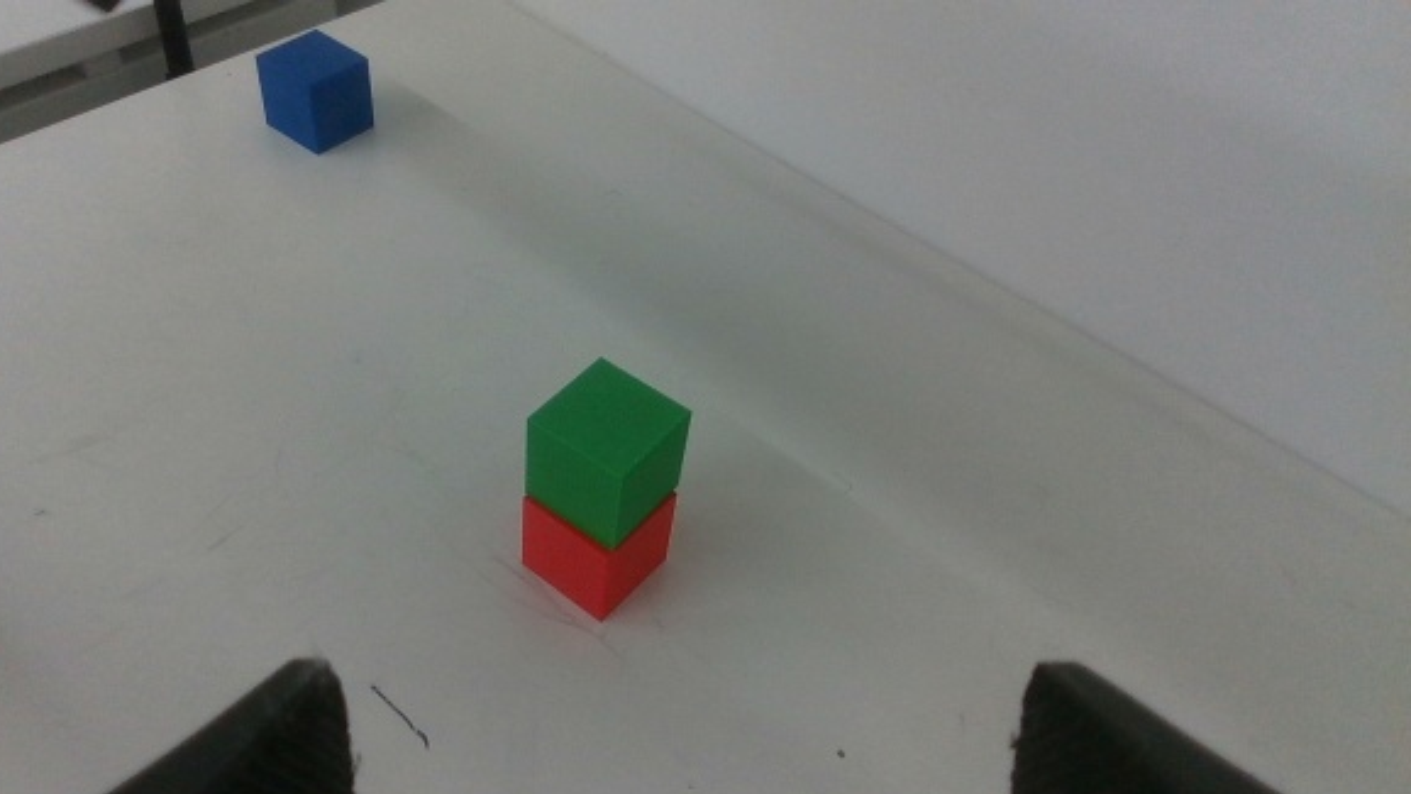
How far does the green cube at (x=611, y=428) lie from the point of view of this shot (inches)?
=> 17.8 inches
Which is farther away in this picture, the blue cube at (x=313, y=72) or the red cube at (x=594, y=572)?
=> The blue cube
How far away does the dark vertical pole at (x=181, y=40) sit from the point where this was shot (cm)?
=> 86.1 centimeters
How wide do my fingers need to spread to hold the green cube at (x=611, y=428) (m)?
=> 0.067 meters
